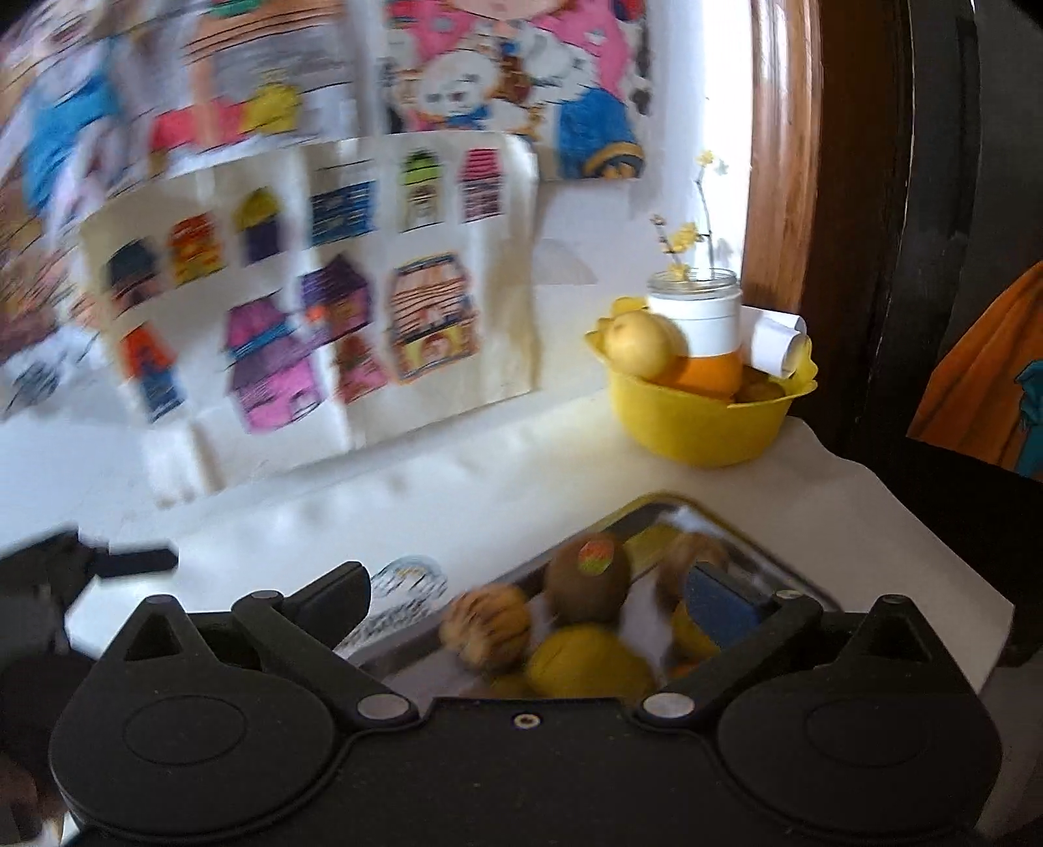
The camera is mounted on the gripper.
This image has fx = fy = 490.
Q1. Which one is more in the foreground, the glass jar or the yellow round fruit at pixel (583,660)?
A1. the yellow round fruit

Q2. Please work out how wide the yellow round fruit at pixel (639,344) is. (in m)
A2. 0.051 m

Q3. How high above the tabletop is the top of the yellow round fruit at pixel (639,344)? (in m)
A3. 0.140 m

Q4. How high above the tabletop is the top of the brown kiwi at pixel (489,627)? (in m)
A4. 0.046 m

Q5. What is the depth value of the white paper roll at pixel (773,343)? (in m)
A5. 0.387 m

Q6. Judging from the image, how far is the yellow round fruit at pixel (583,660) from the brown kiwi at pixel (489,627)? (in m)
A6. 0.056 m

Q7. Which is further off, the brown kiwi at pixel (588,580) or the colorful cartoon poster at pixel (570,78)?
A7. the colorful cartoon poster

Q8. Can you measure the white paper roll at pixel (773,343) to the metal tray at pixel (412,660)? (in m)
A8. 0.385 m

